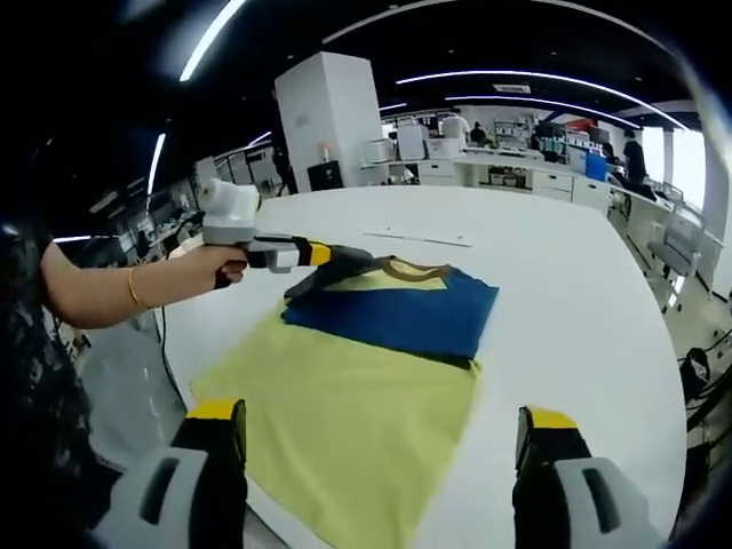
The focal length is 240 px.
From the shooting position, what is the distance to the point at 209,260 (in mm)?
229

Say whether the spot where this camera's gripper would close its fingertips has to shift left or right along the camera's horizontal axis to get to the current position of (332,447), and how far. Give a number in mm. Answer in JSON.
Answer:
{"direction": "left", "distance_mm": 57}

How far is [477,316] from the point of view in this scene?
31.7 centimetres

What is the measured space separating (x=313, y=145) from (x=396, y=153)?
107.3 cm

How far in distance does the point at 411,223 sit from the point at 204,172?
6.269m

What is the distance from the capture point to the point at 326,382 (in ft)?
0.896

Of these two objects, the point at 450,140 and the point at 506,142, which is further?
the point at 506,142

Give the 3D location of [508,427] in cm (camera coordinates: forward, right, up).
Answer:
(18.8, 13.0, -13.3)

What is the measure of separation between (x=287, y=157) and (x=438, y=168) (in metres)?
2.206

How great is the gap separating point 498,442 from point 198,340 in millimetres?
517

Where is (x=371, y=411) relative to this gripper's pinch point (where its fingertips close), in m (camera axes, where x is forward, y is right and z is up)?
(0.106, -0.018, -0.069)

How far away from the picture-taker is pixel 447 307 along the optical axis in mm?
345

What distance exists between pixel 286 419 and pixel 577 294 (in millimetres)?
476

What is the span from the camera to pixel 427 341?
29.8 cm

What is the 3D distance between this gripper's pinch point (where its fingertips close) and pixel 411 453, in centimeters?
11.4

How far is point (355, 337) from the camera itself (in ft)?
1.064

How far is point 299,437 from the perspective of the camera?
215 mm

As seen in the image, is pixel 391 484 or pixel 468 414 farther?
pixel 468 414

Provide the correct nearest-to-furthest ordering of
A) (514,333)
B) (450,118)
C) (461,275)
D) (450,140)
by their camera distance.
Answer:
1. (514,333)
2. (461,275)
3. (450,140)
4. (450,118)

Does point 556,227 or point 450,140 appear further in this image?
point 450,140

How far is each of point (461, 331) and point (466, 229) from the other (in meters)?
0.371

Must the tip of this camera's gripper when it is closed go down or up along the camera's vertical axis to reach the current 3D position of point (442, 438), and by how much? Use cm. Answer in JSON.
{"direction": "down", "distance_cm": 8.4}

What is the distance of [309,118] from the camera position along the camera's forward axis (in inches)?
94.09

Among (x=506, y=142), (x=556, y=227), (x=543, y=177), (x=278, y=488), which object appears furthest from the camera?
(x=506, y=142)

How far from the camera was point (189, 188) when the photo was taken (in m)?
4.073

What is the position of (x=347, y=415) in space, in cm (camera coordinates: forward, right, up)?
(23.3, -3.3, -13.1)

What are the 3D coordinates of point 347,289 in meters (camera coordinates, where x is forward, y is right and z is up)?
(0.422, -0.054, 0.006)
